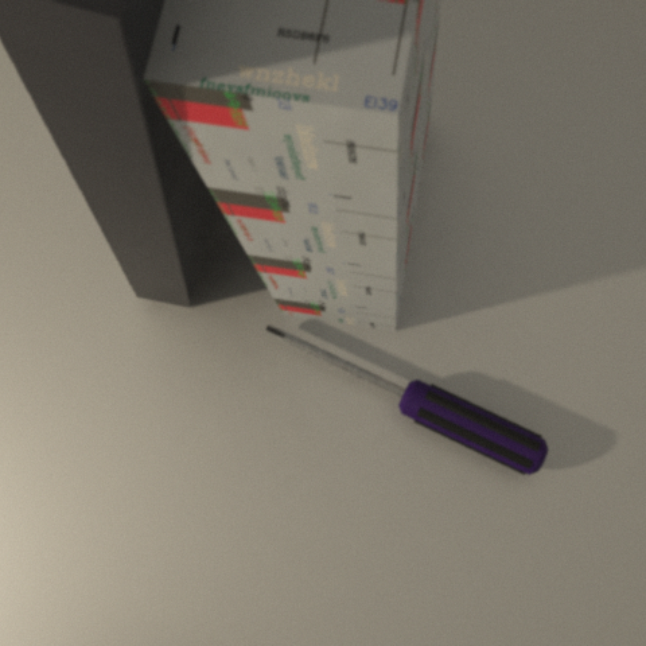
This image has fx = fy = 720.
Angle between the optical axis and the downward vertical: 15°
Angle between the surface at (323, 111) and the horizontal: 88°
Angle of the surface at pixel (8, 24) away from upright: 0°
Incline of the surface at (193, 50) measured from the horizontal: 0°
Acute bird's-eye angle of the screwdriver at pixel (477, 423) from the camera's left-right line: 27°
